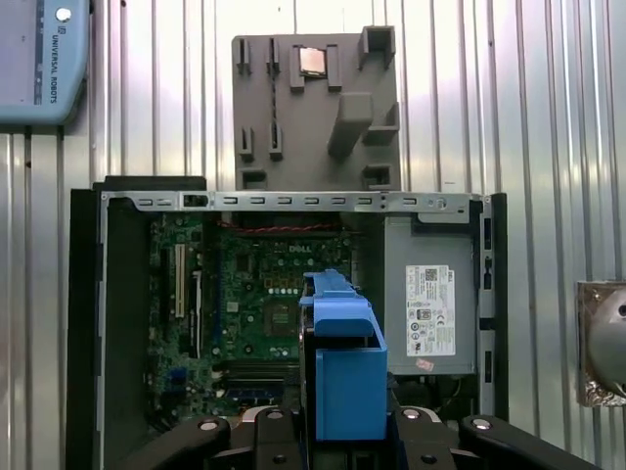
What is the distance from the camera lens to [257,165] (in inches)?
19.14

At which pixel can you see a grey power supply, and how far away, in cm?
(430, 294), 33.5 cm

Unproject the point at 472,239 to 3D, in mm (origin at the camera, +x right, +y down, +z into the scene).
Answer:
(141, 0, 336)

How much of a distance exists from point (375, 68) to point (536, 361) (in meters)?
0.434

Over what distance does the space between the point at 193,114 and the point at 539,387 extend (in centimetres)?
56.9

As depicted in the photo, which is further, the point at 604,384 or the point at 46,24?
the point at 604,384

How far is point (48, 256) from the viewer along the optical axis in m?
0.481

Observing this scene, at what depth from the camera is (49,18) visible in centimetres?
45.3

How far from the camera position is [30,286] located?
1.570ft

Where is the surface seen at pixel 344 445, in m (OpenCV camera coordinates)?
(0.010, 0.062, 0.116)

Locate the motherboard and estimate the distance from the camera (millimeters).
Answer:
[263,294], 469 millimeters

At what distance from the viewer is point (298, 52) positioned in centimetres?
48.3

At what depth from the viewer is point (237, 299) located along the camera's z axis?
18.45 inches

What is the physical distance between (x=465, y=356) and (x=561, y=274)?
266mm

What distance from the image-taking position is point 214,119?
0.494m

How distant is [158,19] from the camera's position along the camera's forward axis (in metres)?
0.498

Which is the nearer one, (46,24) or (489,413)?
(489,413)

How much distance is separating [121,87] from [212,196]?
0.949ft

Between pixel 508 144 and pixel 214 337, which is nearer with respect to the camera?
pixel 214 337
